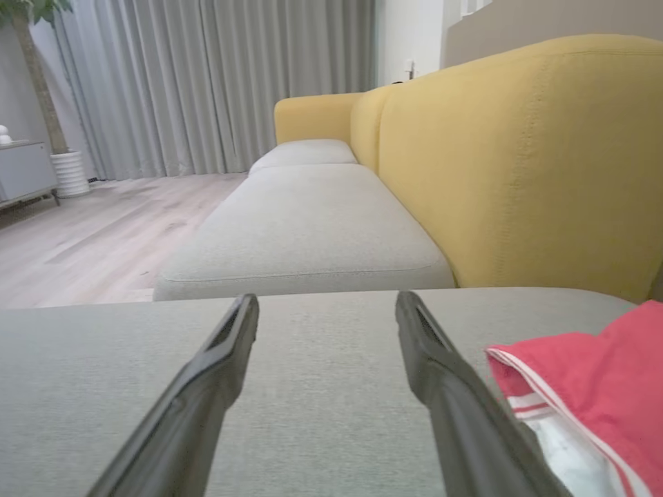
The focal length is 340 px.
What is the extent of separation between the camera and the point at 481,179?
22.02 inches

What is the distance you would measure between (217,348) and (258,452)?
0.173 meters

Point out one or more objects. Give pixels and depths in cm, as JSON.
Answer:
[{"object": "yellow sofa", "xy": [536, 159], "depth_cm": 48.1}]

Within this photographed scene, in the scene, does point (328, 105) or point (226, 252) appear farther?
point (328, 105)

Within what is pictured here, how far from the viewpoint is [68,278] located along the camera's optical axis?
1368 mm

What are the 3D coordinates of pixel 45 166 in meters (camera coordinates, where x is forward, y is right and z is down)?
(2.456, -2.113, -0.613)

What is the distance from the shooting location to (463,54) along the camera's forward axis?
55.56 inches

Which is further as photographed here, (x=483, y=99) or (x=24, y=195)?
(x=24, y=195)

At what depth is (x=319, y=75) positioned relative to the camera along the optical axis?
338.5 cm

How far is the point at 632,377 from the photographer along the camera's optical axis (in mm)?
191

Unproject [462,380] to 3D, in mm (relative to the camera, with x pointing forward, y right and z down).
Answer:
(72, 28, 29)

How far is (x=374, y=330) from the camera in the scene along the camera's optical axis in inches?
13.43

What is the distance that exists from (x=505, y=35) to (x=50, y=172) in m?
3.002

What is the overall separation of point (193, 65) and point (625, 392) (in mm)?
3861

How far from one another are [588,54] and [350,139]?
2.256 meters

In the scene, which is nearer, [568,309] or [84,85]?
[568,309]

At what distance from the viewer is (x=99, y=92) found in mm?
3289

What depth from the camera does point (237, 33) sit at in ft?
10.538
